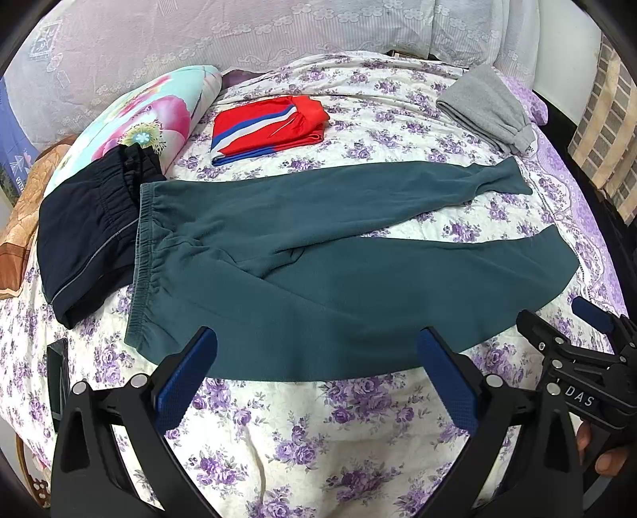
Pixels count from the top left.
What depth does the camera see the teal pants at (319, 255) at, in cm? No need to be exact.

28

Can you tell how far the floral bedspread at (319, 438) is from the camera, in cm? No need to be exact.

18

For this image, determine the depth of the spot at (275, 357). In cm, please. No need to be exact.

22

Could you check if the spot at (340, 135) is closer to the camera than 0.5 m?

yes

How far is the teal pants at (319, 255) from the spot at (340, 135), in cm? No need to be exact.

28

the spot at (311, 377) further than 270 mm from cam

no

